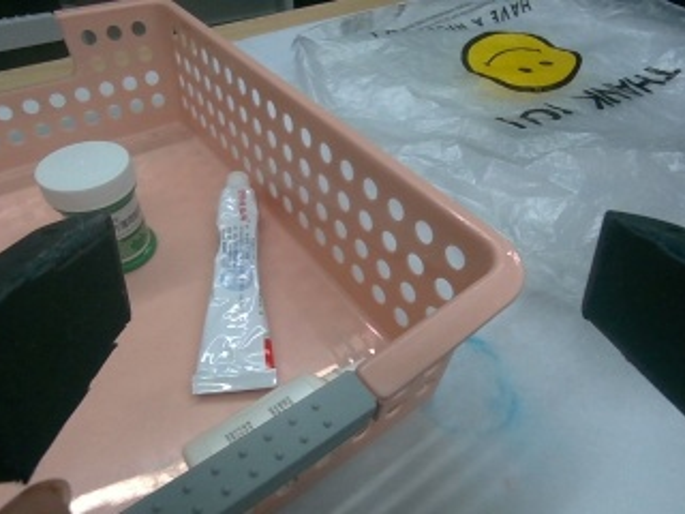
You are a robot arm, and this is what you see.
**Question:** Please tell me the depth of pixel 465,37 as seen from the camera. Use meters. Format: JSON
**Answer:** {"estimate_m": 0.447}

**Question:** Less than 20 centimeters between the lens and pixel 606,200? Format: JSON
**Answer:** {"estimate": false}

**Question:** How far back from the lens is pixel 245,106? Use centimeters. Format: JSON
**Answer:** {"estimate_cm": 24.3}

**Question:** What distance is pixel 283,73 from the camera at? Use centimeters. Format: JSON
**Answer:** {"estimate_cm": 40.4}

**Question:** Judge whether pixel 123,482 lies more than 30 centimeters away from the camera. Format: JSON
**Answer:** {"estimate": false}

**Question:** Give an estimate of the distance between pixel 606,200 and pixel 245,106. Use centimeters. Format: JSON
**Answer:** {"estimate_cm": 22.6}

